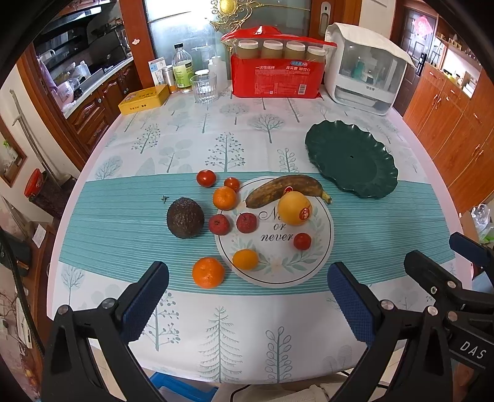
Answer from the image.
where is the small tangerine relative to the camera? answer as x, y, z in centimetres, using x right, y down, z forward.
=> (0.0, 7.0, 26.4)
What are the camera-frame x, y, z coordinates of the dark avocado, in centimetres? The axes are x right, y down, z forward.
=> (-8.8, 1.2, 26.4)
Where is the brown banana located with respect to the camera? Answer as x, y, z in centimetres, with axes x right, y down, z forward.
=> (6.8, -3.2, 31.9)
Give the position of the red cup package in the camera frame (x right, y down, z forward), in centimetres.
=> (8.9, -39.6, 44.2)
